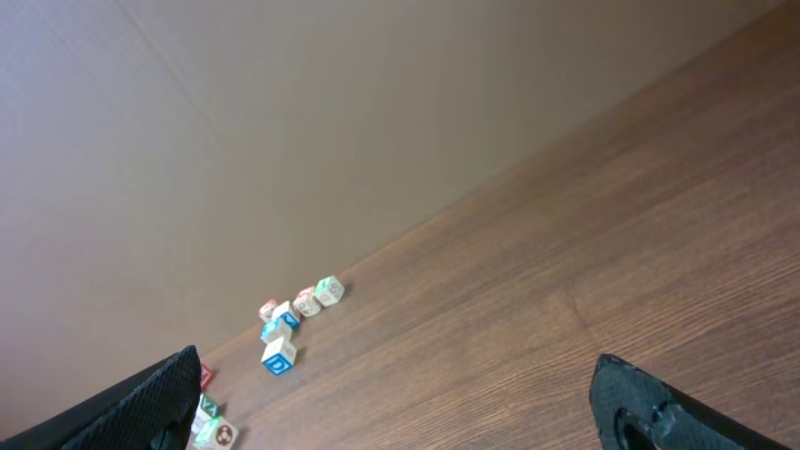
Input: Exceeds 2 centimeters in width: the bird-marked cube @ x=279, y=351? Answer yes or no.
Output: Yes
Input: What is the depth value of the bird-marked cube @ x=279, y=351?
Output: Maybe 516 millimeters.
